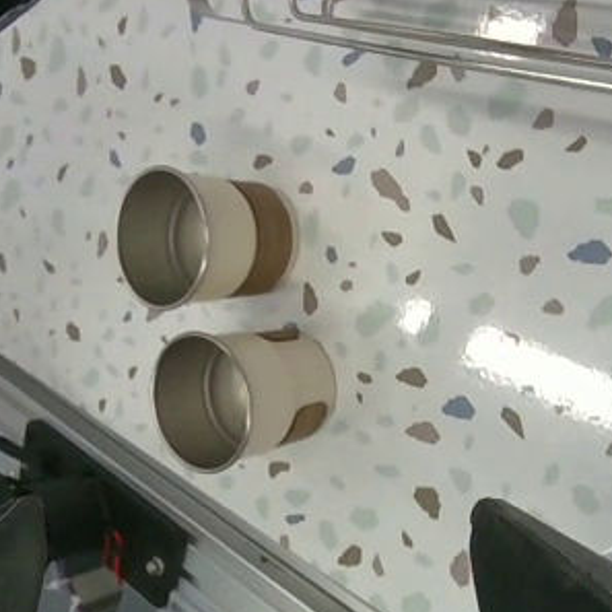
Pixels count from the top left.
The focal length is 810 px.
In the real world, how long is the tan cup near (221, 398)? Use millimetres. about 104 mm
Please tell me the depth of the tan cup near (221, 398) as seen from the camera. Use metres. about 0.486 m
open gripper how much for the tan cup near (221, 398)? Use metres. about 0.066 m
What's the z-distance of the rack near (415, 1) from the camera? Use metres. about 0.410 m
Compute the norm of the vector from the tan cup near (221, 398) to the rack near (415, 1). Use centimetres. about 23.8 cm
